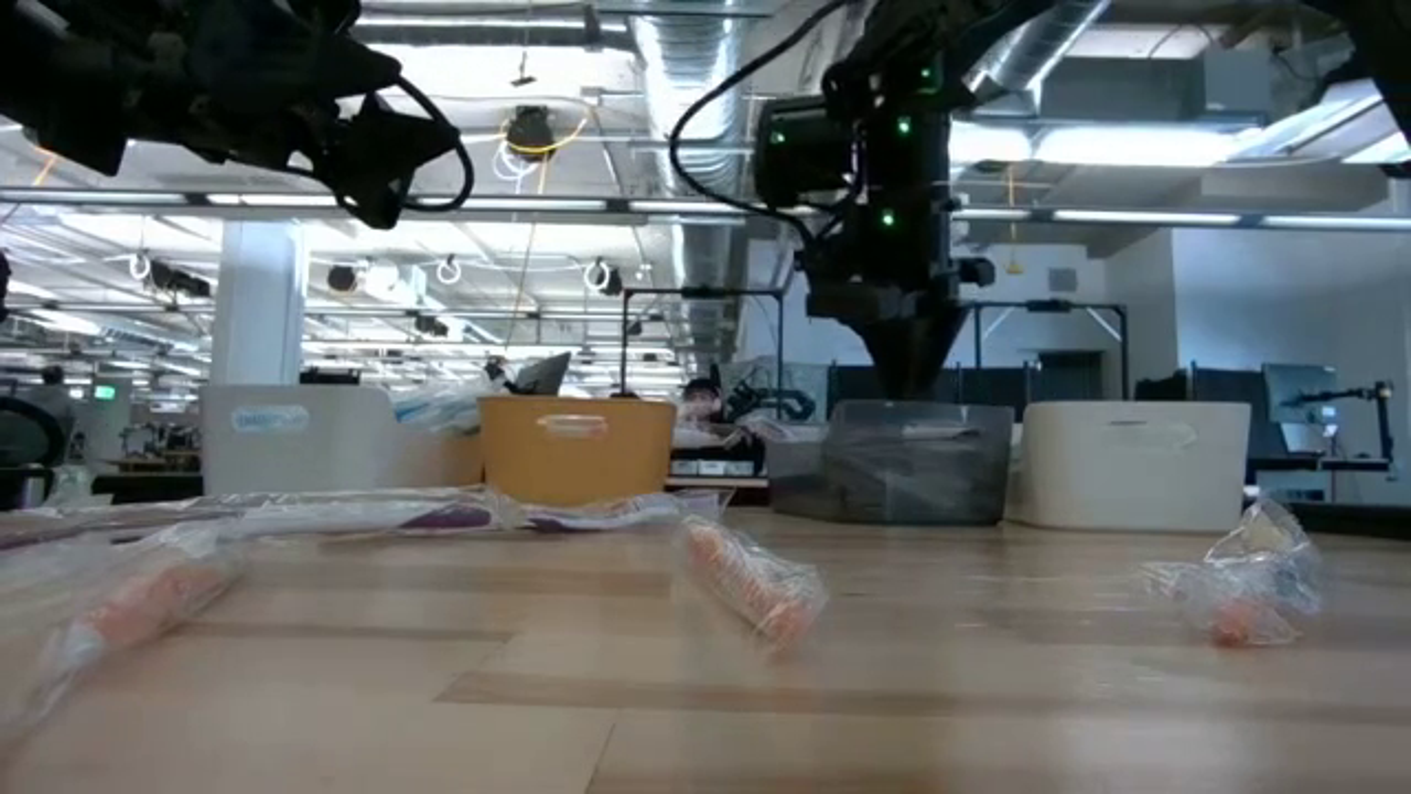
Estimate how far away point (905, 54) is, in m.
0.477
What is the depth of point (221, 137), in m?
0.351
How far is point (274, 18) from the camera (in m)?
0.308
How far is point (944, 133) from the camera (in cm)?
47.6
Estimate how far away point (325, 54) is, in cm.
30.7
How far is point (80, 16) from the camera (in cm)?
26.3
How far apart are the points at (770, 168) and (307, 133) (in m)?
0.284
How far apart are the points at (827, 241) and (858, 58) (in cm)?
12.1
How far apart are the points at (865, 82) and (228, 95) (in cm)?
36.4
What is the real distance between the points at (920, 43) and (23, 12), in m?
0.497
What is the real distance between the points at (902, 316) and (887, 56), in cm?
17.1
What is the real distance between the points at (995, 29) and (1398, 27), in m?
0.212
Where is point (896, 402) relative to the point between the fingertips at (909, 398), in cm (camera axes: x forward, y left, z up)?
-1.7, 1.5, -0.3
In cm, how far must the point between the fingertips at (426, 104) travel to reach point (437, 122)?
2.5
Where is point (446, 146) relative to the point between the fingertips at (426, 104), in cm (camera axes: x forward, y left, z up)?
2.2, -0.1, -1.2
